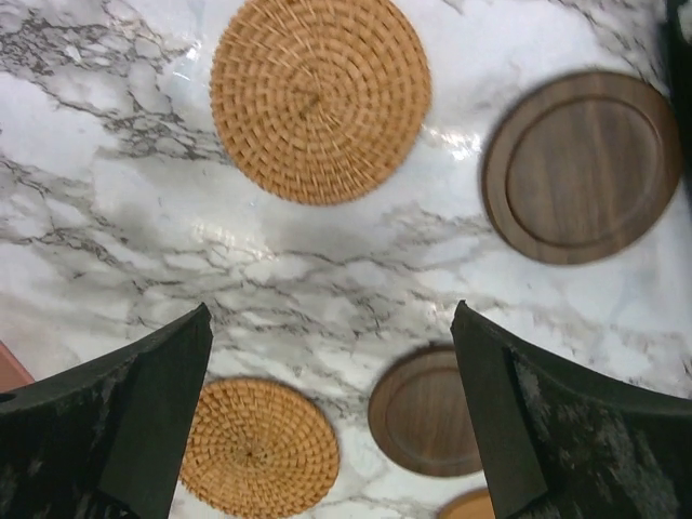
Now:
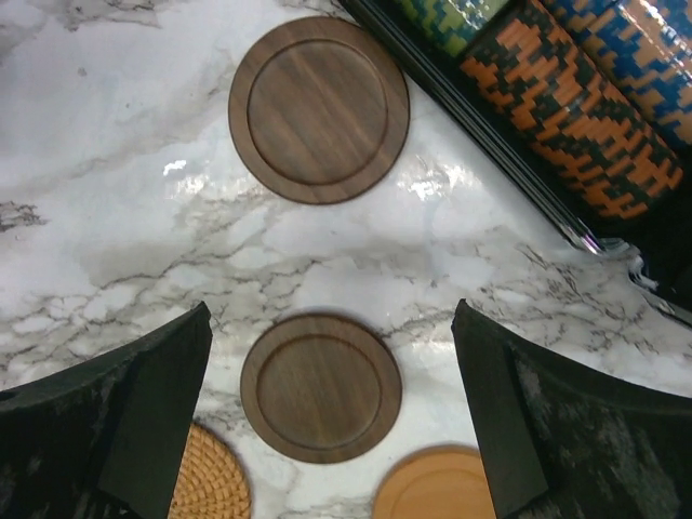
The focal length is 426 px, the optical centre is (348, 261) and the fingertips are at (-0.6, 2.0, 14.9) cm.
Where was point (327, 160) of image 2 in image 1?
[565, 222]
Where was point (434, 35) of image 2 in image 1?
out of view
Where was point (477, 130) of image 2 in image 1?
out of view
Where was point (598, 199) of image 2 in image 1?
out of view
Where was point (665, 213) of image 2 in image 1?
out of view
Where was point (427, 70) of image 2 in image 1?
out of view
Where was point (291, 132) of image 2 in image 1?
[546, 182]
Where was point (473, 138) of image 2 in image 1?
out of view
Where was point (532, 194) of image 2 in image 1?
out of view
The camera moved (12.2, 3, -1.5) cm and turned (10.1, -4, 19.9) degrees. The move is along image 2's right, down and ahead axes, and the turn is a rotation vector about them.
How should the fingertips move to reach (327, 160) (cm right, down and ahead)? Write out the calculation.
Same point in image 1: (565, 222)
Lens distortion: small
Corrected for the turn = (565, 222) rotated by (-10.1, 4, -19.9) degrees = (585, 217)
Disparity in x = 585 - 327 = 258 px
Pixels from centre = 585 - 348 = 237 px
Depth = (focal length * move right - pixels from centre * move ahead) / disparity = (426 * 12.2 - 237 * (-1.5)) / 258 = (5197.2 - (-355.5)) / 258 = 5552.7 / 258 = 21.5 cm
Right of the camera = (x - centre x) * depth / focal length = (327 - 348) * 21.5 / 426 = -1.1 cm
Down from the camera = (y - centre y) * depth / focal length = (160 - 261) * 21.5 / 426 = -5.1 cm
From the fingertips = (right, down, depth) - fingertips = (-1.1, -5.1, 21.5) - (-0.6, 2.0, 14.9) = (-0.5, -7.1, 6.6) cm
Between the fingers? no
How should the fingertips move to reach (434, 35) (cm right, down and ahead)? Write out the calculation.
Same point in image 1: out of view, so can't triangulate
Depth ≈ 17.6 cm
Right of the camera ≈ 3.6 cm
Down from the camera ≈ -9.5 cm
From the fingertips = (right, down, depth) - fingertips = (3.6, -9.5, 17.6) - (-0.6, 2.0, 14.9) = (4.2, -11.5, 2.7) cm
Between the fingers? no
